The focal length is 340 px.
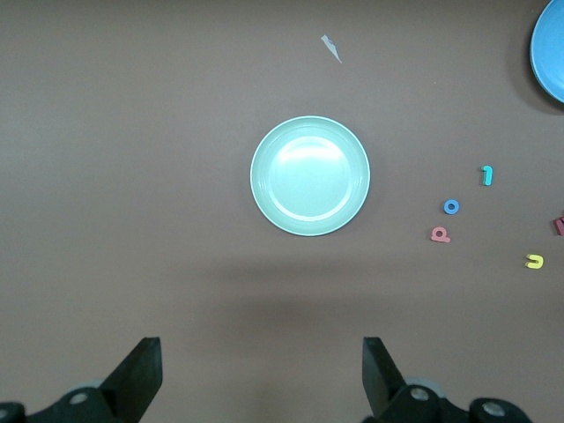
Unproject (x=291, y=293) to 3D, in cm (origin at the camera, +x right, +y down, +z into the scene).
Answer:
(1.2, 13.8, 60.9)

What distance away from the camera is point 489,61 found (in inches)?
21.86

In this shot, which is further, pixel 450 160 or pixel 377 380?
pixel 450 160

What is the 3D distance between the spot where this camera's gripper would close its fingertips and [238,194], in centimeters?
44.9

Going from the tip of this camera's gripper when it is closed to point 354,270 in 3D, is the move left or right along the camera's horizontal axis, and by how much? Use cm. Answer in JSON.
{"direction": "right", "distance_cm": 13.3}

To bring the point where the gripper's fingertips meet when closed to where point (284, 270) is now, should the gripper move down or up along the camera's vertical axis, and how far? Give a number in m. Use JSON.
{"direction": "down", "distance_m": 0.036}

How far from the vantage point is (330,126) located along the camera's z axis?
55.8cm

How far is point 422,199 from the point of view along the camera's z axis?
583mm

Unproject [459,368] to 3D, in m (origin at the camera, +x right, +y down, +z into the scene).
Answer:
(0.314, 0.275, 0.607)

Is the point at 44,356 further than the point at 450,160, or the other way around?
the point at 44,356

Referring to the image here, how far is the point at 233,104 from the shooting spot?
22.92 inches

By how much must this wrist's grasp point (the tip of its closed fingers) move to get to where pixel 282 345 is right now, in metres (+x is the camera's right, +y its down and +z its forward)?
(0.006, 0.175, 0.454)

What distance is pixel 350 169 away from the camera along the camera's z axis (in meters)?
0.573

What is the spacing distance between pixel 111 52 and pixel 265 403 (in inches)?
26.95

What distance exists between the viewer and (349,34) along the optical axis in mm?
562

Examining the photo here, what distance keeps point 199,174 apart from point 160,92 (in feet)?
0.509

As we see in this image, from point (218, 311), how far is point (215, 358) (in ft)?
0.295

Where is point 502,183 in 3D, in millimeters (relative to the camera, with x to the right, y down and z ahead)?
(369, -54, 574)

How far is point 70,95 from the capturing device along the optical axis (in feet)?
1.948

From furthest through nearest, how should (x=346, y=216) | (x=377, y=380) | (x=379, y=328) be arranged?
(x=379, y=328), (x=346, y=216), (x=377, y=380)

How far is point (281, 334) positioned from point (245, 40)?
1.687ft

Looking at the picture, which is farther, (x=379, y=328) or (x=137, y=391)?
(x=379, y=328)

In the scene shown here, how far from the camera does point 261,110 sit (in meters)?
0.581

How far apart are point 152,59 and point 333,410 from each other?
2.308ft

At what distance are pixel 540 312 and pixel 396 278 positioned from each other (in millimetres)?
258

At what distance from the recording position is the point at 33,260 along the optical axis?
62.6cm

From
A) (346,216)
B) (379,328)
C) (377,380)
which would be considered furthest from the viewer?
(379,328)
